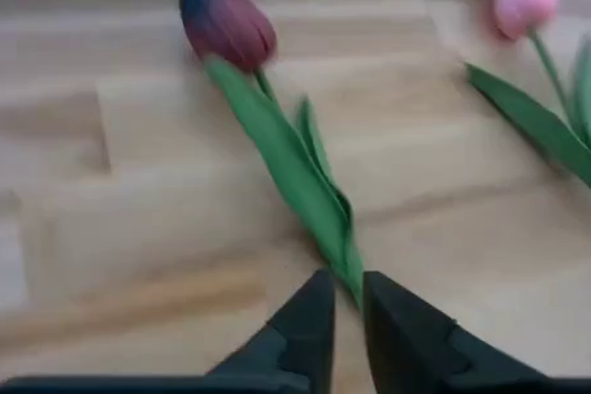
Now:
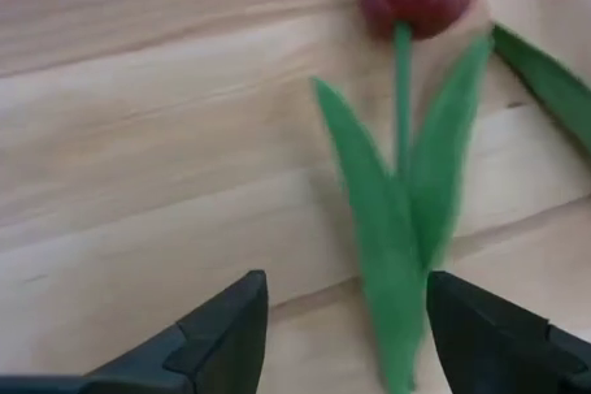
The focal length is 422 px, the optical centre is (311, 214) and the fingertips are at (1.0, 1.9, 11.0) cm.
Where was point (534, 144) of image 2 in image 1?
[502, 141]
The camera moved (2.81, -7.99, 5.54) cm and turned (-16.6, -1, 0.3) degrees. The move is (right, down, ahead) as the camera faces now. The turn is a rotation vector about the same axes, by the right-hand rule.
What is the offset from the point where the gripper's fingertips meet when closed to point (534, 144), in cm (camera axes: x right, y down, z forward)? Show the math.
Same point in image 1: (502, 141)
Lens distortion: small
With the camera's turn undone = (502, 141) rotated by (16.6, 1, -0.3) degrees = (530, 2)
Parallax in y = 2 - 144 = -142 px
Pixels from centre = 2 - 214 = -212 px
Depth = (focal length * move down - pixels from centre * move ahead) / parallax = (422 * (-7.99) - (-212) * 5.54) / (-142) = (-3371.78 - (-1174.48)) / (-142) = -2197.3 / (-142) = 15.5 cm
Right of the camera = (x - centre x) * depth / focal length = (534 - 311) * 15.5 / 422 = 8.2 cm
Down from the camera = (y - centre y) * depth / focal length = (144 - 214) * 15.5 / 422 = -2.6 cm
From the fingertips = (right, down, depth) - fingertips = (8.2, -2.6, 15.5) - (1.0, 1.9, 11.0) = (7.2, -4.5, 4.5) cm
Would the fingertips close on that exact spot? no
